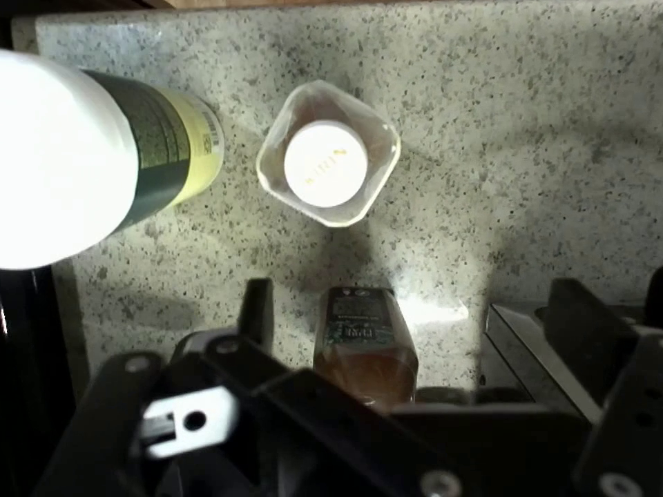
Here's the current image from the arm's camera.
> Out of the point at column 562, row 300 and the point at column 472, row 310, which one is the farther away?
the point at column 472, row 310
> what depth is the point at column 250, row 84 at
38.2 cm
> Give the depth of the point at column 300, row 244 relative to the camera.
41.1 cm
> Between the point at column 319, row 51 and the point at column 190, row 449, what's closest to the camera?
the point at column 190, row 449
> Along the viewing direction, how far away is the point at column 631, row 228?
41.0 cm
> Checking: how far is the point at column 562, row 300 from the point at column 190, row 449?
11.3 cm
